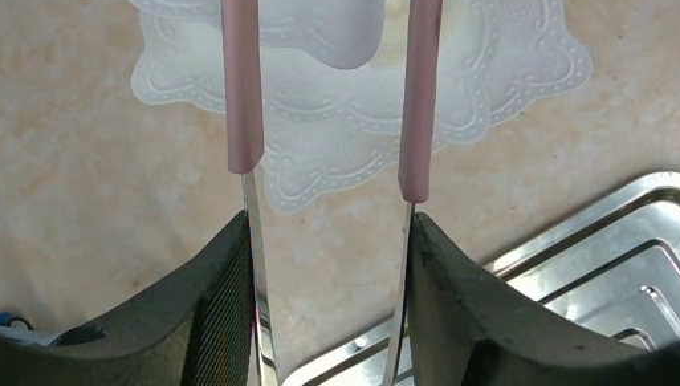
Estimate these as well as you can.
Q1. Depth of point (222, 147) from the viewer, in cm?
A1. 46.5

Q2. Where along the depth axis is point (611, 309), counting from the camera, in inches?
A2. 15.7

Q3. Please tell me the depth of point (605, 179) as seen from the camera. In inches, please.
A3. 15.6

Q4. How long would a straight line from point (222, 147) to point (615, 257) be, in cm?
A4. 30.4

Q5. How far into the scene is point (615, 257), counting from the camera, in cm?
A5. 39.5

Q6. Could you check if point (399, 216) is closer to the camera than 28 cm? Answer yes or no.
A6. no

